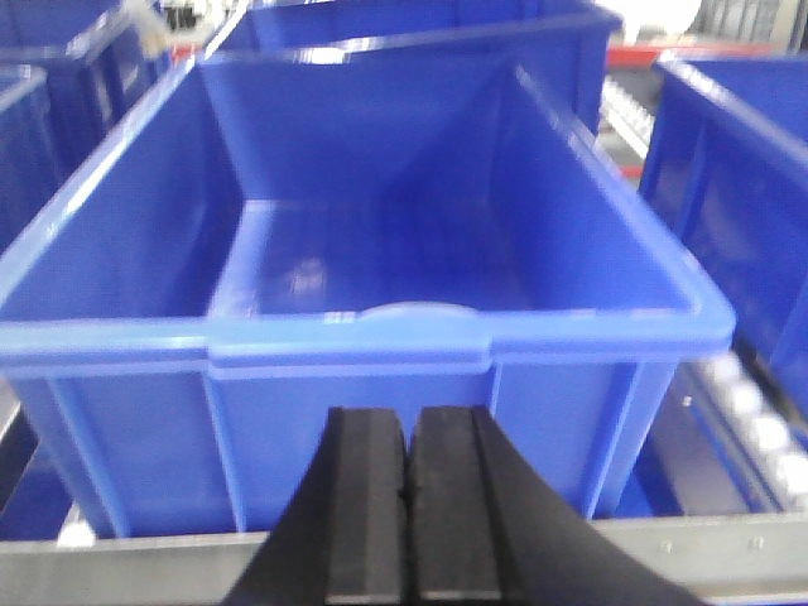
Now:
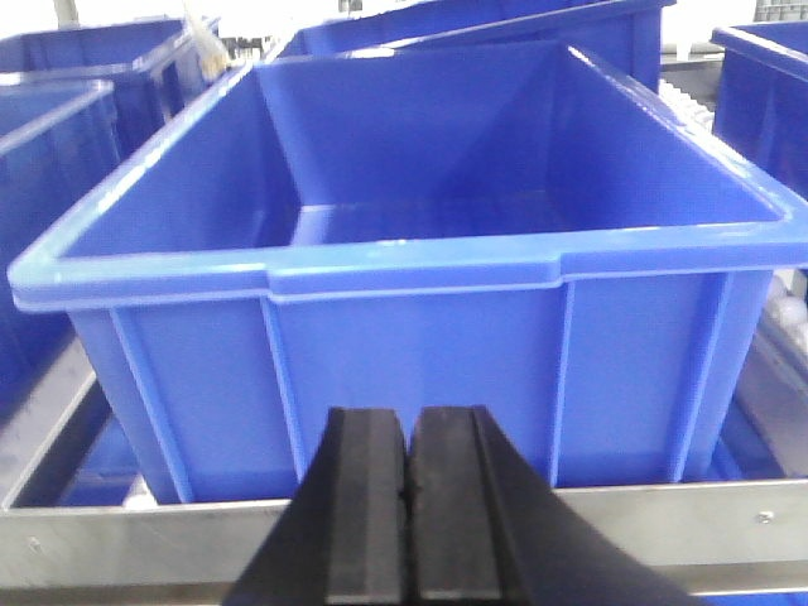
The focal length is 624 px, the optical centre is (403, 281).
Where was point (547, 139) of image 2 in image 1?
[491, 152]
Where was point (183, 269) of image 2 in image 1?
[123, 342]
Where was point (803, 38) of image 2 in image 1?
[741, 74]
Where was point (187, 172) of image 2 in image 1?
[126, 192]
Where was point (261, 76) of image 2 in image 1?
[206, 72]
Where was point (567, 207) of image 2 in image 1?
[507, 225]
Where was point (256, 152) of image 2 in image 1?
[199, 153]
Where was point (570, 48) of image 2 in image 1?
[516, 73]
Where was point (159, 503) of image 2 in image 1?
[96, 537]
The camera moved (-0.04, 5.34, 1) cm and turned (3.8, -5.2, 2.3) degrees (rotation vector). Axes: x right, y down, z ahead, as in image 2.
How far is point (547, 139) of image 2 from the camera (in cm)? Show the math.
Same point in image 1: (491, 152)
Lens distortion: small
Corrected for the turn = (491, 152) rotated by (-3.8, 5.2, -2.3) degrees = (544, 188)
Parallax in y = 188 - 139 = 49 px
Pixels from centre = 188 - 281 = -93 px
Depth = (focal length * move down - pixels from centre * move ahead) / parallax = (624 * 5.34 - (-93) * 1) / 49 = (3332.16 - (-93)) / 49 = 3425.16 / 49 = 69.9 cm
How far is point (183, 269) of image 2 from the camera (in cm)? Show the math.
Same point in image 1: (123, 342)
Lens distortion: small
Corrected for the turn = (123, 342) rotated by (-3.8, 5.2, -2.3) degrees = (190, 391)
Parallax in y = 391 - 269 = 122 px
Pixels from centre = 391 - 281 = 110 px
Depth = (focal length * move down - pixels from centre * move ahead) / parallax = (624 * 5.34 - 110 * 1) / 122 = (3332.16 - 110) / 122 = 3222.16 / 122 = 26.4 cm
